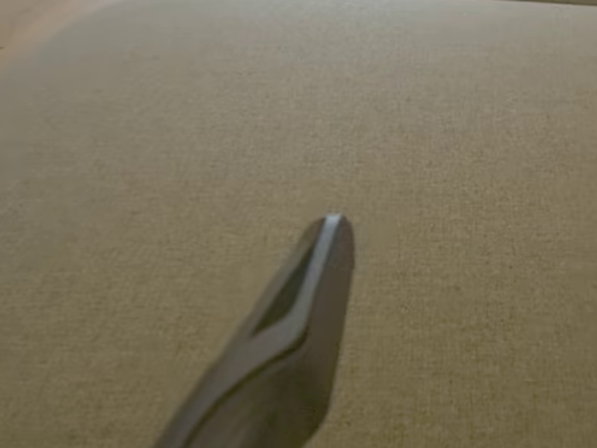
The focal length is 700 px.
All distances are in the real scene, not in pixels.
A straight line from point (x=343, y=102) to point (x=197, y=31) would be 143 mm long.
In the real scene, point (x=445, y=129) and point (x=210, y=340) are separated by 155 mm, point to point.
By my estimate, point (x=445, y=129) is 336 mm from the camera.
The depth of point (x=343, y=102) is 364 mm.
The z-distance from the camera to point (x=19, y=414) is 244 mm.
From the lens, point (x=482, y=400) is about 225 mm away.
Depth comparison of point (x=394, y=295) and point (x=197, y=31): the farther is point (x=197, y=31).
